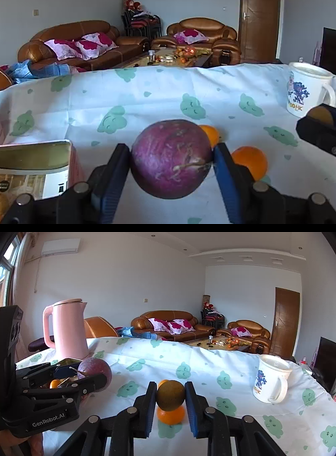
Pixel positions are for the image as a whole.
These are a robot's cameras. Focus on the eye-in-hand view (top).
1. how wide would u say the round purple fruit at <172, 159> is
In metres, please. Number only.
0.045
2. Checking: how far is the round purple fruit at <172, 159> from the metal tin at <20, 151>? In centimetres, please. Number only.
20.7
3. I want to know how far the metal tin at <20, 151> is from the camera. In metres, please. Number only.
0.190
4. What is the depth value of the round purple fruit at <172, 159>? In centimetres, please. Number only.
9.8
